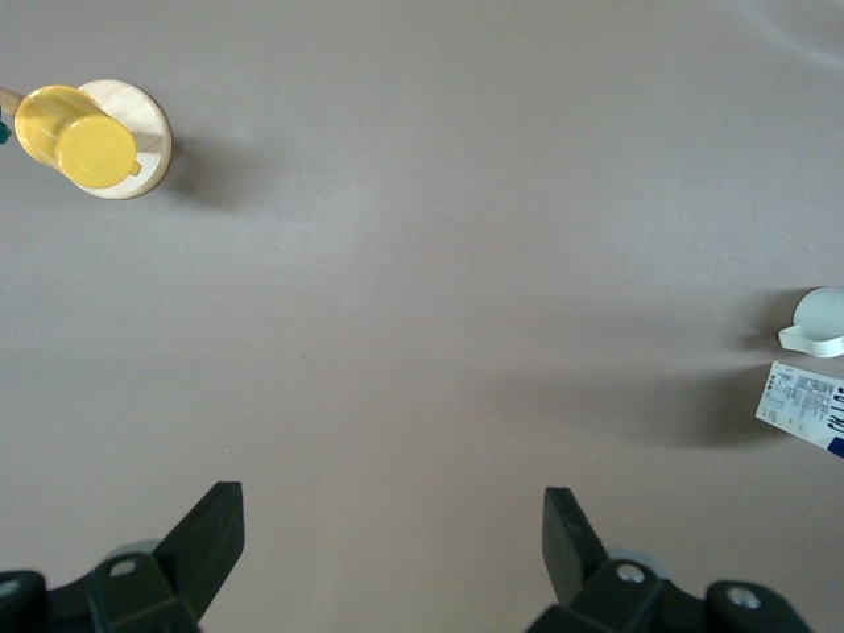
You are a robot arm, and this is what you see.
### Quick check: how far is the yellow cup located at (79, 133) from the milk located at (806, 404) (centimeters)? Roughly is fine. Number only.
75

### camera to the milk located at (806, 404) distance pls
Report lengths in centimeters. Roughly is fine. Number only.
54

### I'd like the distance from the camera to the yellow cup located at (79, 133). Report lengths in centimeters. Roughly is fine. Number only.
42

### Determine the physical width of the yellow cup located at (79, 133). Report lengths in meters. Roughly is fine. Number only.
0.06

